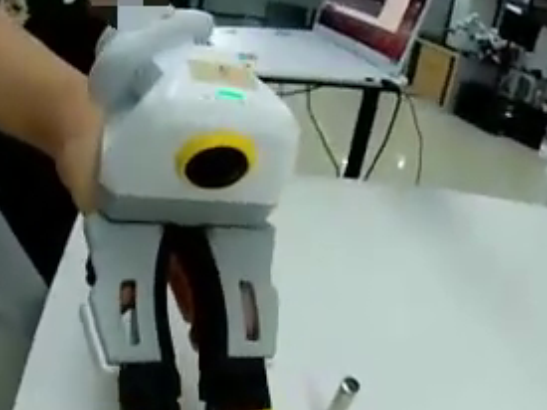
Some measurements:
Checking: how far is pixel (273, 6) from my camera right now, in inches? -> 195.8 in
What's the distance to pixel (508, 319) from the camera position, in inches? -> 15.7 in
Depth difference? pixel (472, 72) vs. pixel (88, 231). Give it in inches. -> 173.0 in
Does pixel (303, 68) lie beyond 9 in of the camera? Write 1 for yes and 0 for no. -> 1
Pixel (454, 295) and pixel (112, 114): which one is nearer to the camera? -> pixel (112, 114)
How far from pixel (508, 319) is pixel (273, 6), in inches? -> 207.9 in
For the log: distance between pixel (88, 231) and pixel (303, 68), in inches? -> 18.1 in
